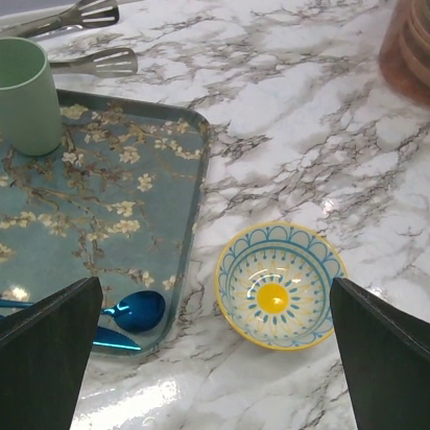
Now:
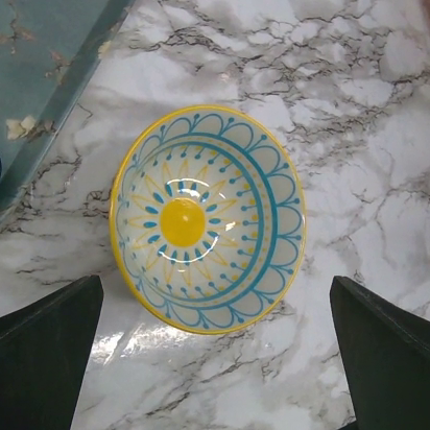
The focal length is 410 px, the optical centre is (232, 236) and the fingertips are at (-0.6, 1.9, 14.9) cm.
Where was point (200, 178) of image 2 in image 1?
[273, 269]
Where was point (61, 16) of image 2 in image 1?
[171, 223]
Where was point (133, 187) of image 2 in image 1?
[232, 287]
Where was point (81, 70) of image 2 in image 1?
[187, 242]
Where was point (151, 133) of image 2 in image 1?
[225, 253]
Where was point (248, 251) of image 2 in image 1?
[320, 298]
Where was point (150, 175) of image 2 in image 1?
[241, 278]
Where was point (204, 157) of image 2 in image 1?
[268, 256]
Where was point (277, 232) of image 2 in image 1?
[329, 278]
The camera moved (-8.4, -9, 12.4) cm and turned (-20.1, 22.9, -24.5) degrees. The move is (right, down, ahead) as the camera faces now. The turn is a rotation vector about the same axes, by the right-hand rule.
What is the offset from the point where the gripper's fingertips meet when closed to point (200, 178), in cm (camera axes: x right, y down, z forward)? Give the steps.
Same point in image 1: (273, 269)
Lens distortion: small
Without the rotation = (273, 269) rotated by (20.1, -22.9, 24.5) degrees = (121, 101)
Shift in x = 121 - 200 = -79 px
Pixels from centre = 121 - 232 = -111 px
Depth = (focal length · move right - pixels from centre · move ahead) / shift = (410 · (-8.4) - (-111) · 12.4) / (-79) = (-3444 - (-1376.4)) / (-79) = -2067.6 / (-79) = 26.2 cm
Right of the camera = (x - centre x) · depth / focal length = (200 - 232) · 26.2 / 410 = -2.0 cm
Down from the camera = (y - centre y) · depth / focal length = (178 - 236) · 26.2 / 410 = -3.7 cm
Offset = (right, down, depth) - fingertips = (-2.0, -3.7, 26.2) - (-0.6, 1.9, 14.9) = (-1.4, -5.6, 11.3) cm
Would closing now pinch that exact spot? no
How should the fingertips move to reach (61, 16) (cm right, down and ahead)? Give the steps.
Same point in image 1: (171, 223)
Lens distortion: too large to triangulate
Depth ≈ 22.3 cm
Right of the camera ≈ -9.4 cm
Down from the camera ≈ -12.2 cm
Offset = (right, down, depth) - fingertips = (-9.4, -12.2, 22.3) - (-0.6, 1.9, 14.9) = (-8.8, -14.1, 7.4) cm
Would closing now pinch that exact spot? no
